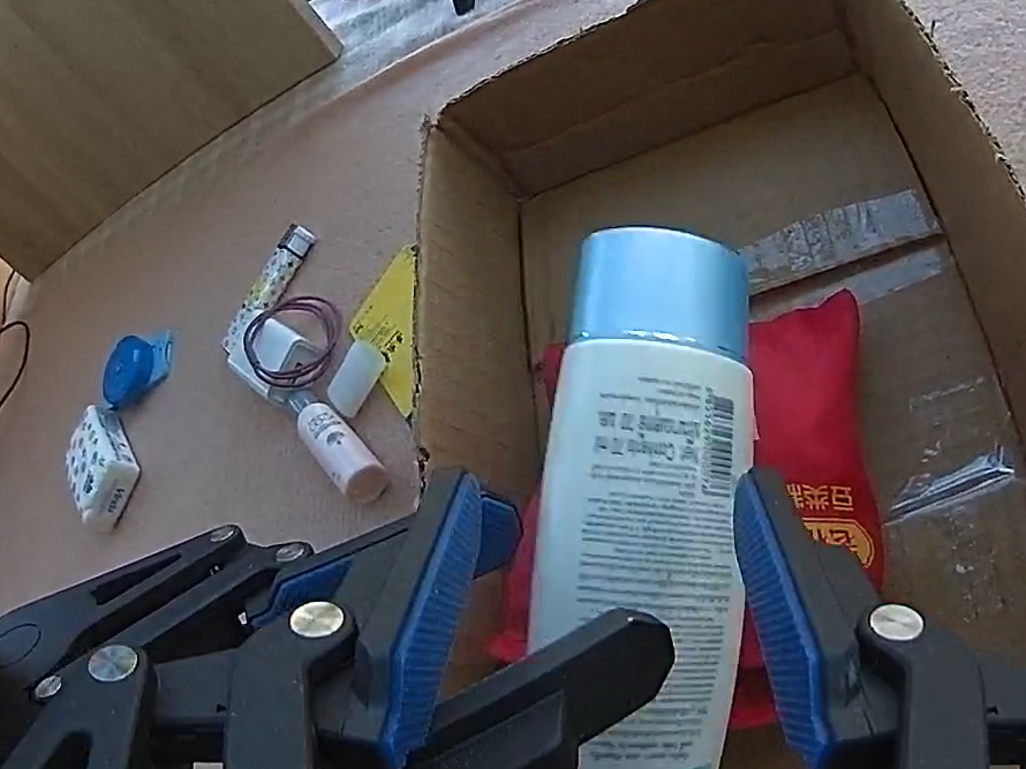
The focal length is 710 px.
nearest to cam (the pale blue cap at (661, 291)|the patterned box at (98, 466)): the pale blue cap
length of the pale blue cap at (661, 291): 1.6 inches
